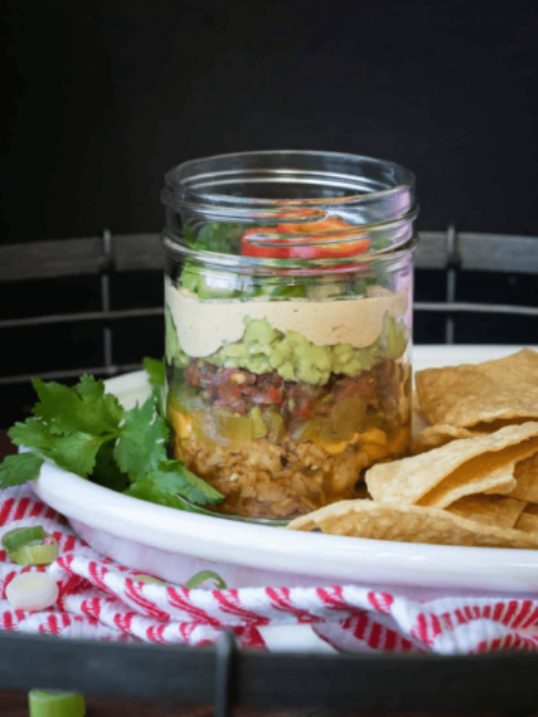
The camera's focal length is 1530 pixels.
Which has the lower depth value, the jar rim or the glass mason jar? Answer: glass mason jar
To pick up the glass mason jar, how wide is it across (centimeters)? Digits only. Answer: 7.1
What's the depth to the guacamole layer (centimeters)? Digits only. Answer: 44.2
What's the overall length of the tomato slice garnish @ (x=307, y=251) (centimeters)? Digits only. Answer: 3.7
